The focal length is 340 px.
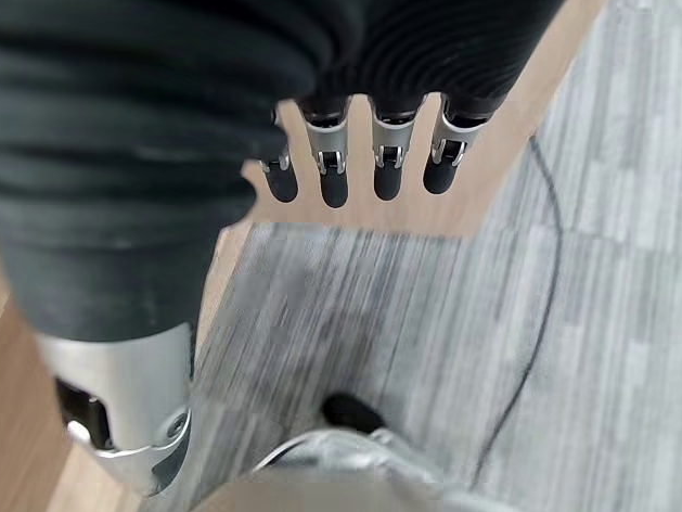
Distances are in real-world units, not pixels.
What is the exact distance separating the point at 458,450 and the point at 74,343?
632 mm

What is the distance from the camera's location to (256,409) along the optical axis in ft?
1.94

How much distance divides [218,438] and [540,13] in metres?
0.68

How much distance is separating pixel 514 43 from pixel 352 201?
46.3 cm

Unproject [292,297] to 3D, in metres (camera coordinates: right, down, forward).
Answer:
(-0.093, 0.080, 0.643)

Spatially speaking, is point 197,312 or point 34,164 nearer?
point 34,164

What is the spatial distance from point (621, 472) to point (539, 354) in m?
0.20

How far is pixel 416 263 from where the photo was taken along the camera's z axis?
64.4 cm

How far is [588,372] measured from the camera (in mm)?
576

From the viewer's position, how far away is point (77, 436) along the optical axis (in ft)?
0.21

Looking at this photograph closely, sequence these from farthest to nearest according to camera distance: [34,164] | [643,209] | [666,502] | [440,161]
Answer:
1. [643,209]
2. [666,502]
3. [440,161]
4. [34,164]

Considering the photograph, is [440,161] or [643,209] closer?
[440,161]

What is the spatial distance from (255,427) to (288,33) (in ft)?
2.12

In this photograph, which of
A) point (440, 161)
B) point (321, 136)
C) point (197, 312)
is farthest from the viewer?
point (440, 161)

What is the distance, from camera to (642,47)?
2.454ft

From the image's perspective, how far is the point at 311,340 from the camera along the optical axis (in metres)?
0.62

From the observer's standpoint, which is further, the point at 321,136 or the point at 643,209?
the point at 643,209

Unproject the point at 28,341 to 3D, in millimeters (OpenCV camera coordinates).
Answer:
(-542, 147, 561)

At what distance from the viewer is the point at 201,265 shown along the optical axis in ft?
0.19

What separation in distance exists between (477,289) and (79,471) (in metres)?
0.73

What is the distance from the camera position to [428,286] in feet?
2.07

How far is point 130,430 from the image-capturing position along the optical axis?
0.06 meters

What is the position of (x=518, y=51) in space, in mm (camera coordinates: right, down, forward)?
(34, -39, 70)
